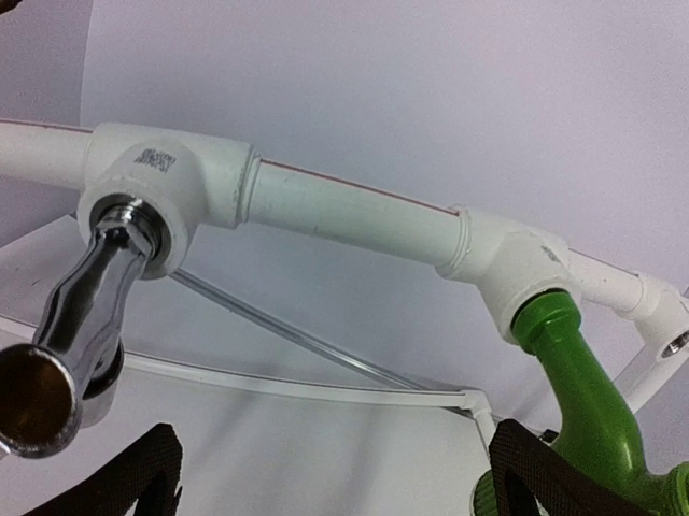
**Question:** Suppose the silver chrome faucet at <58, 378> stays put and the white tee fitting at <515, 262> is blown toward it. Would the white tee fitting at <515, 262> drift to the right in the photo?
(1) yes
(2) no
**Answer:** 2

**Question:** If the next step is grabbing the silver chrome faucet at <58, 378>, which way, left or right in the camera image, should the gripper head?
(1) left
(2) right
**Answer:** 1

**Question:** Using a depth slice that isolates whichever of the silver chrome faucet at <58, 378> and the white tee fitting at <515, 262> is nearer, would the slice exclude the white tee fitting at <515, 262>?
(1) yes
(2) no
**Answer:** 1

**Question:** If both were identical tools, which would look larger to this wrist camera, the silver chrome faucet at <58, 378> or the white tee fitting at <515, 262>?
(1) the silver chrome faucet
(2) the white tee fitting
**Answer:** 1

